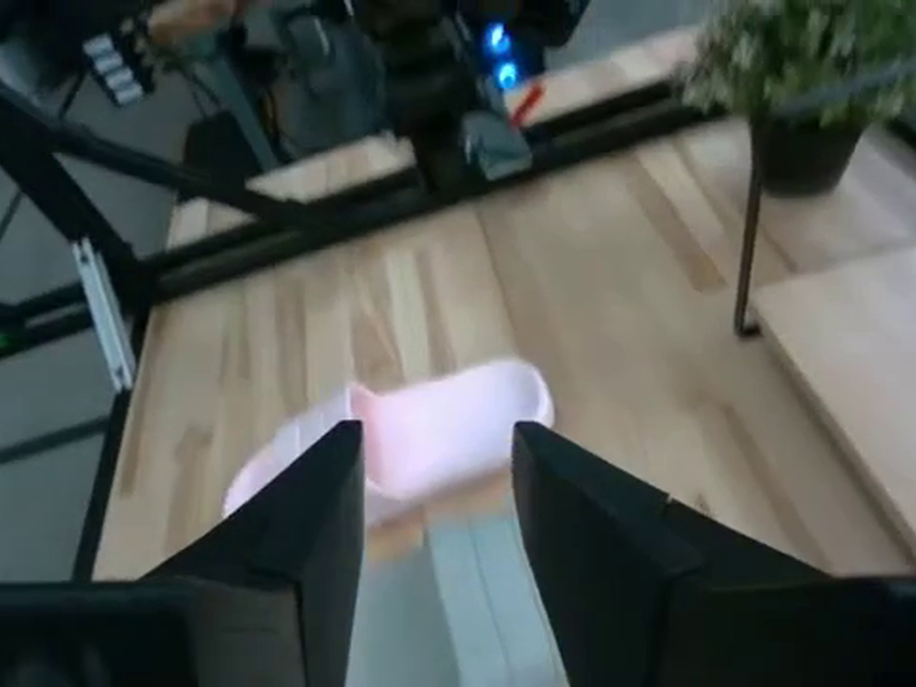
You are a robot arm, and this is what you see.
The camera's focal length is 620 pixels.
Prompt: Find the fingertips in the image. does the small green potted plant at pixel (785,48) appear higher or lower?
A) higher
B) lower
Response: A) higher

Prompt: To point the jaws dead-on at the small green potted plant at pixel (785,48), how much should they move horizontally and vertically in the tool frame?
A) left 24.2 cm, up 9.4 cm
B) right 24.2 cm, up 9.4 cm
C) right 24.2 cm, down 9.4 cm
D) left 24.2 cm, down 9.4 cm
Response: B) right 24.2 cm, up 9.4 cm

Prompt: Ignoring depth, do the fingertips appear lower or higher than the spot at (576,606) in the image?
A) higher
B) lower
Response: A) higher

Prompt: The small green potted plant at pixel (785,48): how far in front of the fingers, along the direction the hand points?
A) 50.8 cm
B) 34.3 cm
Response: B) 34.3 cm

